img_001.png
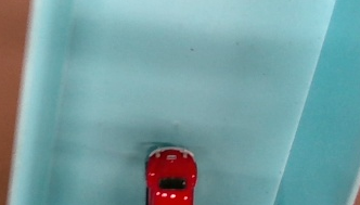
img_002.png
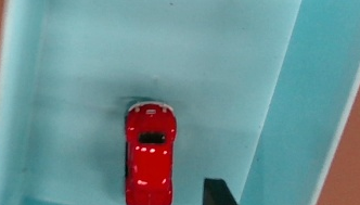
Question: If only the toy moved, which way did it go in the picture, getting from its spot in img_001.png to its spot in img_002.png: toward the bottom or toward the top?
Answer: toward the top

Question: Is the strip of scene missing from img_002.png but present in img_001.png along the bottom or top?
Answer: top

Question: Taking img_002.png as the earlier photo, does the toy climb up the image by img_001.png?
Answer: no

